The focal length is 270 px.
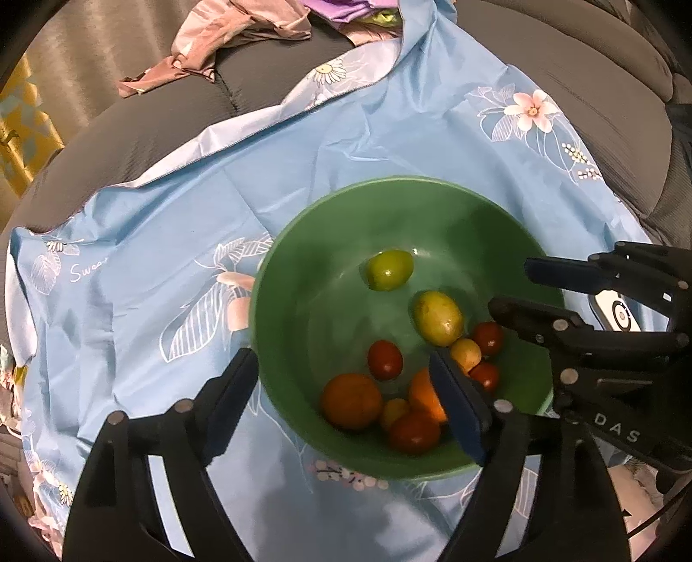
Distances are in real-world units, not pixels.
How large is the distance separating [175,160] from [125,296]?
224 mm

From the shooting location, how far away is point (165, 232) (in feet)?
1.021

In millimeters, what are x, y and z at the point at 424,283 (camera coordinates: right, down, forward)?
(70, 1, 233)

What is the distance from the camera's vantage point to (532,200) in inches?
11.61

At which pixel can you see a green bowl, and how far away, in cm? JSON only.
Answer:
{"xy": [302, 276], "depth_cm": 20.4}

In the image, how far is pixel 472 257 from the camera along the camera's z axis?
21.9 centimetres

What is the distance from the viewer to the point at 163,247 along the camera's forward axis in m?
0.296

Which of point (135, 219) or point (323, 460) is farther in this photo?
point (135, 219)

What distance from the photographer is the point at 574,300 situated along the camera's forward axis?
18.3 centimetres

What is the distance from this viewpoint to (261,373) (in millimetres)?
132

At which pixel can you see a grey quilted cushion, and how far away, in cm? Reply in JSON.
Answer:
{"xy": [151, 129], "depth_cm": 29.2}

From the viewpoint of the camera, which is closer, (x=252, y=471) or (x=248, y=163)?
(x=252, y=471)

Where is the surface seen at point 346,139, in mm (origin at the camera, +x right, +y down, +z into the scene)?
(-1, -199, 332)

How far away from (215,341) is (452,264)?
0.228 metres

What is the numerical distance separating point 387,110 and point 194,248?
0.386 m

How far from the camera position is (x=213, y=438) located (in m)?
0.062

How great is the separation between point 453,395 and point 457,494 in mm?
140

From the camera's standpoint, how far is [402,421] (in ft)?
0.466
